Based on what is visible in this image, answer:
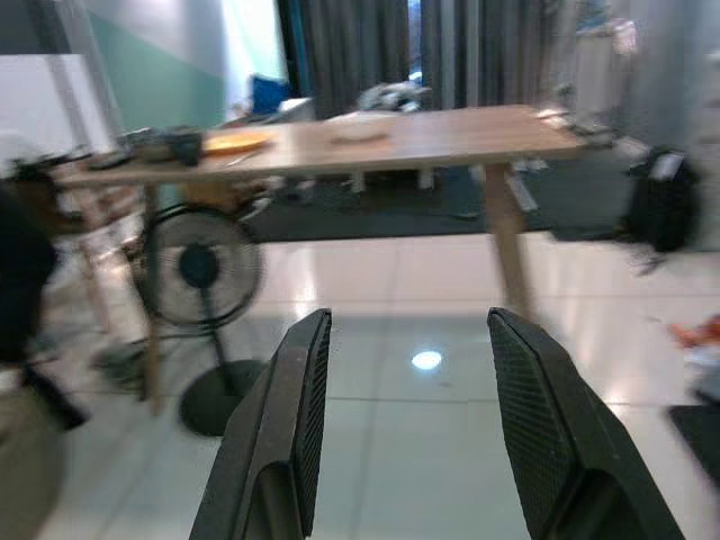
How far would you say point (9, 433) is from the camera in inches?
34.19

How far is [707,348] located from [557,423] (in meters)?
1.419

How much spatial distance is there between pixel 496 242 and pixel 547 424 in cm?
90.3

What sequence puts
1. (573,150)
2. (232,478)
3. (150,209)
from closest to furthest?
(232,478) < (573,150) < (150,209)

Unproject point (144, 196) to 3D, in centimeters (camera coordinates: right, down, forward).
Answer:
(-49.3, -15.2, 103.3)

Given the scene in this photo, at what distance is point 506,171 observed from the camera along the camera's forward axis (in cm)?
89.0

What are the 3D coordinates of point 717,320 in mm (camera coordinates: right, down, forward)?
(950, 153, 1207)

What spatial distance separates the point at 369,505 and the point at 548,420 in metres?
0.947

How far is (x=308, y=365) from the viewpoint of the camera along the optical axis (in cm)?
8.0

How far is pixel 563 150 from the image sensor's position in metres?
0.814

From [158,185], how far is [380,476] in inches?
30.12

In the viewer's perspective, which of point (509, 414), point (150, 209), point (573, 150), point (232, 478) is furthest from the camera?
point (150, 209)

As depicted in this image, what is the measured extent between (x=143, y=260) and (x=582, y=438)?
1123 mm

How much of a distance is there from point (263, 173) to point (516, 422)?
2.797ft

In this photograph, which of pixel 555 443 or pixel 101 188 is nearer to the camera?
pixel 555 443

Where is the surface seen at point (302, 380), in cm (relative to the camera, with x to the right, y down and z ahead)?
(-1.0, 2.0, 7.7)

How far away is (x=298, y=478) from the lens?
0.067 meters

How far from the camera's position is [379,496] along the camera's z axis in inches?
36.09

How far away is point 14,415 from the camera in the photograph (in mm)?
890

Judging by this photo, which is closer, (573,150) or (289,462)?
(289,462)

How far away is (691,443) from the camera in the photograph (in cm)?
91.7

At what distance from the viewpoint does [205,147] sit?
37.82 inches

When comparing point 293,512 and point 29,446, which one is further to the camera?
point 29,446
